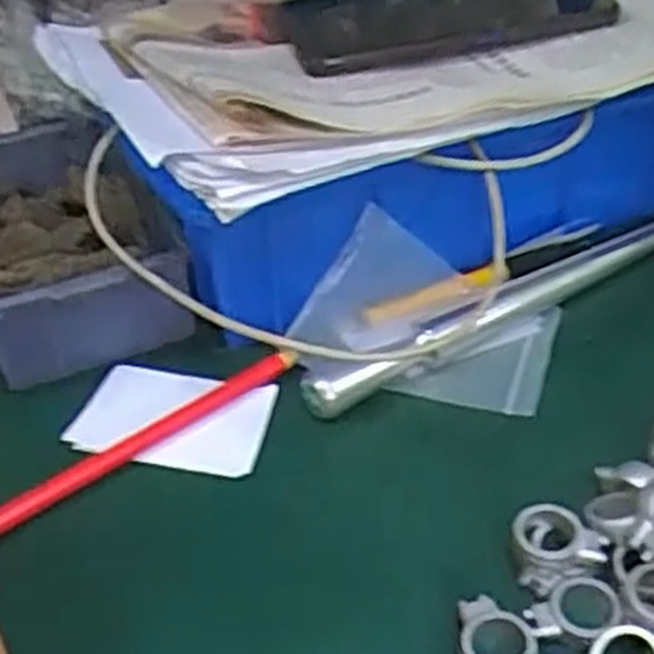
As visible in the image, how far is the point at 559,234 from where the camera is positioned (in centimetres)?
49.0

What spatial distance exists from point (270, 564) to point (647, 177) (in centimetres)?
27.8

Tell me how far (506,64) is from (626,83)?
0.057 m

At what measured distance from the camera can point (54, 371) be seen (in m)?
0.474

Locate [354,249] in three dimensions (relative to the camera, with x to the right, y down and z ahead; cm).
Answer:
(1.3, -3.6, 46.0)

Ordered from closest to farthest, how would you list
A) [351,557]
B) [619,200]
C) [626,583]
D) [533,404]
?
[626,583], [351,557], [533,404], [619,200]

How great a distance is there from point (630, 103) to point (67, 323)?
274 mm

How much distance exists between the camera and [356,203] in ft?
1.473

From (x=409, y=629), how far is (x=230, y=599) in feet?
0.237

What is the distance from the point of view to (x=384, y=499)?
1.345 feet

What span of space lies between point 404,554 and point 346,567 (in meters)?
0.024

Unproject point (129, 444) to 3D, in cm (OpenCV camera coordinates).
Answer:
(-8.3, 5.0, 42.2)

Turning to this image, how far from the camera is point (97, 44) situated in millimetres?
580

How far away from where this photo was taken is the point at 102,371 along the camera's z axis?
480 mm

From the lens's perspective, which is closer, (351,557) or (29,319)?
(351,557)

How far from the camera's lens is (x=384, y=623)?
1.189ft

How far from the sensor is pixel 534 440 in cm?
42.1

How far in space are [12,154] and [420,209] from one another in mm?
261

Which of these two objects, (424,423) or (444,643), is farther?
(424,423)

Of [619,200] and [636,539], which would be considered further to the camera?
[619,200]

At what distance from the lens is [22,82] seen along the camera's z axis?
2676 millimetres

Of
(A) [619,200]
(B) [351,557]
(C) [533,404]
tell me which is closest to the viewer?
(B) [351,557]

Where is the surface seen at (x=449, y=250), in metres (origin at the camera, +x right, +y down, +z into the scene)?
(0.061, -0.038, 0.491)
